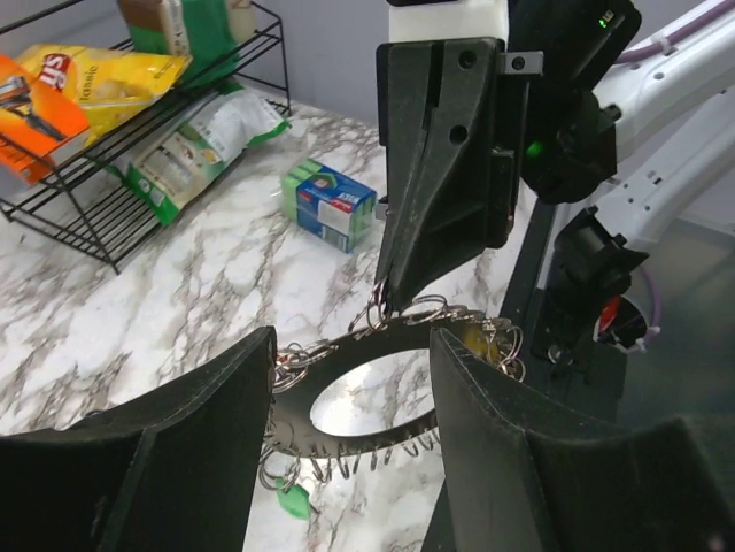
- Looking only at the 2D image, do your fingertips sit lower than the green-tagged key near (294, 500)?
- No.
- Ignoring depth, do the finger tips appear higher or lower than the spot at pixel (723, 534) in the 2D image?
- Higher.
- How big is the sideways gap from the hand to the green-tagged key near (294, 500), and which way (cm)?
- Left by 6.7 centimeters.
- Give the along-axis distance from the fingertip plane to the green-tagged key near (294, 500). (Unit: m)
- 0.034 meters.
